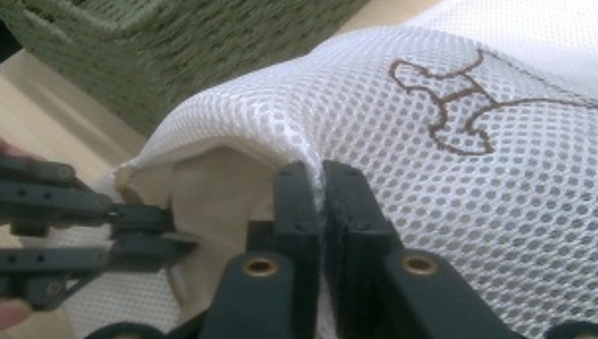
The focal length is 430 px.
Tell me which of pixel [16, 160] and pixel [470, 148] sits nearer to the lens. Reply in plain English.
That's pixel [470, 148].
Identify the one closer to the camera: pixel [443, 144] or pixel [340, 8]. Reply in plain English.
The closer one is pixel [443, 144].
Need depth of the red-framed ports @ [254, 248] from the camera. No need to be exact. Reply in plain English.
I'd need a view that shows the red-framed ports, and this one doesn't.
Locate the brown stitched emblem with one point.
[450, 103]
